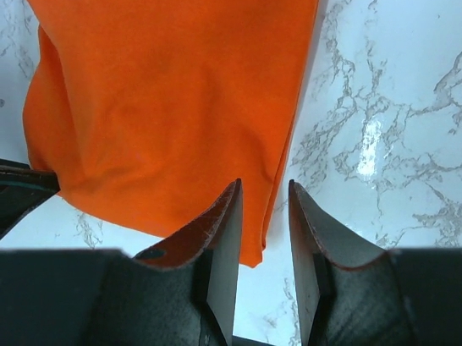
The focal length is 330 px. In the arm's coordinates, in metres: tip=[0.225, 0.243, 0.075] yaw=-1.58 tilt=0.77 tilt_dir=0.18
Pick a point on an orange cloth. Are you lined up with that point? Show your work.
Orange cloth: pixel (166, 84)
Spot straight below the gripper: (281, 167)
Gap right in the image ≈ -0.065 m
Gap up in the image ≈ 0.051 m
Image right, in the arm's axes = (cos(yaw), sin(yaw)) = (cos(-1.58), sin(-1.58)) = (-0.009, -1.000)
Image up, in the arm's axes = (-sin(yaw), cos(yaw)) = (1.000, -0.009)
Move = gap right × image right + gap up × image up = -0.065 × (-0.009, -1.000) + 0.051 × (1.000, -0.009) = (0.052, 0.065) m
Goal = tip + move = (0.225, 0.243) + (0.052, 0.065) = (0.277, 0.308) m
Distance to move = √(0.052² + 0.065²) = 0.083 m
Lined up (within 0.02 m)? 0.083 ≥ 0.02, so no
